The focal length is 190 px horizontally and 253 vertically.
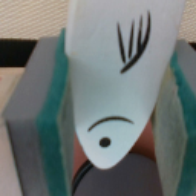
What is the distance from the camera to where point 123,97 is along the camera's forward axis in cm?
6.8
